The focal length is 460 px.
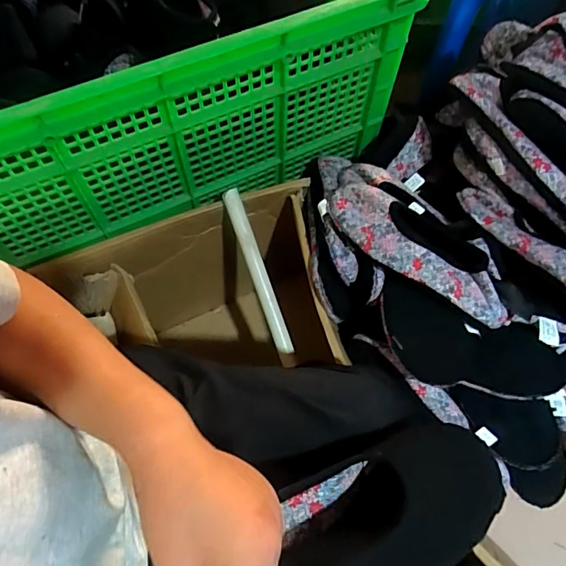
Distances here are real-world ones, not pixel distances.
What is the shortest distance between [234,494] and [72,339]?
0.154 m

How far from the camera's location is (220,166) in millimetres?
683

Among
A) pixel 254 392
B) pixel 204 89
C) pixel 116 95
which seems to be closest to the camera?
pixel 254 392

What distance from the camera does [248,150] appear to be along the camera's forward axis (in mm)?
686

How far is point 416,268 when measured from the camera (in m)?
0.569

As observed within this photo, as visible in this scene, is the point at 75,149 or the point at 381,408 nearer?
the point at 381,408

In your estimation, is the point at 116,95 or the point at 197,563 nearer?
the point at 197,563

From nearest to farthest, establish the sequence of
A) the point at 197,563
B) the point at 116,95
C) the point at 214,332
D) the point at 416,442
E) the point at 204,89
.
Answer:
1. the point at 197,563
2. the point at 416,442
3. the point at 116,95
4. the point at 204,89
5. the point at 214,332

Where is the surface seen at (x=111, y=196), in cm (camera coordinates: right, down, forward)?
(-24.1, -12.1, 62.4)

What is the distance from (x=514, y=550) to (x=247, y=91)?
2.585ft

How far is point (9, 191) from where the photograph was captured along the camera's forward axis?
1.768ft

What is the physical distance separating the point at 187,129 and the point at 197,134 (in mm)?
19

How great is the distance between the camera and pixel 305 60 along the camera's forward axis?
59.5 centimetres

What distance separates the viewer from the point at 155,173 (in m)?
0.628

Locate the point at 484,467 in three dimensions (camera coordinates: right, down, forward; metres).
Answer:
(0.149, 0.138, 0.358)

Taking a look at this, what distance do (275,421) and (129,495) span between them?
142mm

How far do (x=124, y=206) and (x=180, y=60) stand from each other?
0.777 feet

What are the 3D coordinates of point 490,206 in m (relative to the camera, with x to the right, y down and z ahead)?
(0.280, -0.104, 0.637)

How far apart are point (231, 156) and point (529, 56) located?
402mm

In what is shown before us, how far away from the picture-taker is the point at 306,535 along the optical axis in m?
0.366

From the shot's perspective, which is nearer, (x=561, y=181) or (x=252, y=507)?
(x=252, y=507)

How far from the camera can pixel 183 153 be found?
2.021ft

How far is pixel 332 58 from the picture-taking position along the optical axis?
0.612m
